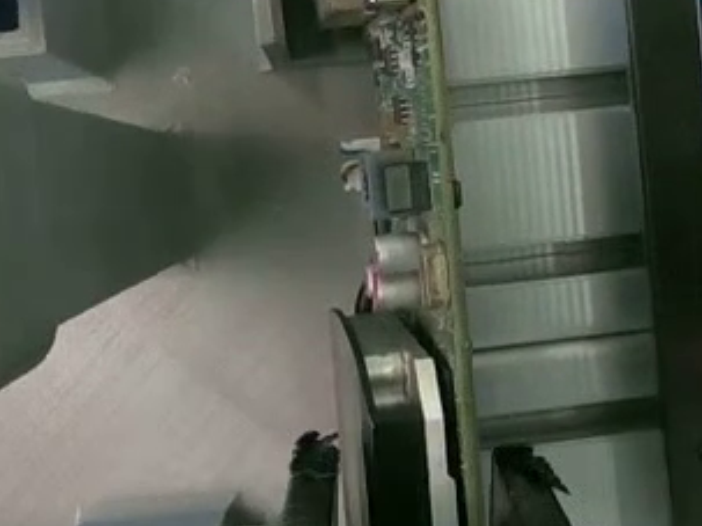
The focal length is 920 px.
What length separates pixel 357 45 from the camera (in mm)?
202

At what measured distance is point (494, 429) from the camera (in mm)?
223

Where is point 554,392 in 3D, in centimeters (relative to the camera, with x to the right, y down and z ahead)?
(4.9, 3.1, 22.2)

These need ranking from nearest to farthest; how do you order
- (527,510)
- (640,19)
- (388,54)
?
(527,510)
(388,54)
(640,19)

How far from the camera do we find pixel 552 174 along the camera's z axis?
0.216 meters

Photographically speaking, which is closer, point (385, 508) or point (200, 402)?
point (385, 508)

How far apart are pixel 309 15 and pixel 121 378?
9.5cm

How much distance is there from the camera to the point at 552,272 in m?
0.219

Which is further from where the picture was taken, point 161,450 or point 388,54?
point 161,450

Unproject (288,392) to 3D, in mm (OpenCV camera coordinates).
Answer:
(-15, 30, 217)

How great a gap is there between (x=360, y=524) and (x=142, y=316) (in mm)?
90

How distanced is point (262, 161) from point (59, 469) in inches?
3.40

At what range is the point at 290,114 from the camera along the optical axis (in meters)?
0.211

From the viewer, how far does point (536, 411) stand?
0.730ft

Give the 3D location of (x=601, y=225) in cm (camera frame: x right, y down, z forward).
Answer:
(6.0, -0.9, 21.8)

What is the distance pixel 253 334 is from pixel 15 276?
138 millimetres

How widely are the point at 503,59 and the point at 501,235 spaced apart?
0.042m

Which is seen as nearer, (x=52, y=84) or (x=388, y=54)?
(x=388, y=54)

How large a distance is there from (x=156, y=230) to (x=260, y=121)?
0.043 metres

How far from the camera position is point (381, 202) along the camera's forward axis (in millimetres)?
146

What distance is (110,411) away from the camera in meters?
0.217

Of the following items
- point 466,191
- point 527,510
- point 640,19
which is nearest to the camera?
point 527,510

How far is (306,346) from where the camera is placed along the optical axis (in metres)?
0.216
